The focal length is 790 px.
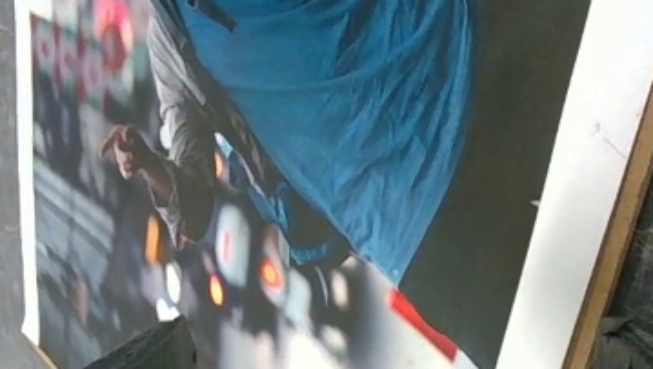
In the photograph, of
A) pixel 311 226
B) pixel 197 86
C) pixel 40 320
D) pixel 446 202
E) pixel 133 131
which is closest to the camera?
pixel 446 202

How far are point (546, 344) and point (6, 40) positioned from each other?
321mm

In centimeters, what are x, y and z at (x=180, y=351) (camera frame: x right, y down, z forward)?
(-2.6, 3.0, 14.1)

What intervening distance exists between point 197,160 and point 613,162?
149 mm

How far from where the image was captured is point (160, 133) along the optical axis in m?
0.275

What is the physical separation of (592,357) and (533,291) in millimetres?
18

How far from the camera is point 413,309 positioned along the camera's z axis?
18.7cm

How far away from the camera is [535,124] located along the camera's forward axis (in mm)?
154

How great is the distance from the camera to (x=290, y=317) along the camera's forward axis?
22.9cm

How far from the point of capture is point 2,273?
0.455m

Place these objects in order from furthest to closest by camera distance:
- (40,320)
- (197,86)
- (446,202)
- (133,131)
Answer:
(40,320) > (133,131) > (197,86) > (446,202)

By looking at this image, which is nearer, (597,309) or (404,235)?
(597,309)

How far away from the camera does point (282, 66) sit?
0.707 feet

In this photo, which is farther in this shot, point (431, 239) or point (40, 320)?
point (40, 320)

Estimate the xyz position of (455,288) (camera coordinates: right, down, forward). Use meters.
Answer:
(0.030, 0.024, 0.175)

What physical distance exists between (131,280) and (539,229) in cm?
19.7

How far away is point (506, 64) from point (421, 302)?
6.1 cm

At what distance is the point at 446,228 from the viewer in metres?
0.176

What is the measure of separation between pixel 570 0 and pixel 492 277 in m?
0.059

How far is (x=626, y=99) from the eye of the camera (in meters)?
0.138

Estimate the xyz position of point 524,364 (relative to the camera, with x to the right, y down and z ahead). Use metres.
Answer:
(0.043, 0.039, 0.163)

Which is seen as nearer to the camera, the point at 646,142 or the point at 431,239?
the point at 646,142

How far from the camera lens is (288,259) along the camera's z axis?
0.225 meters
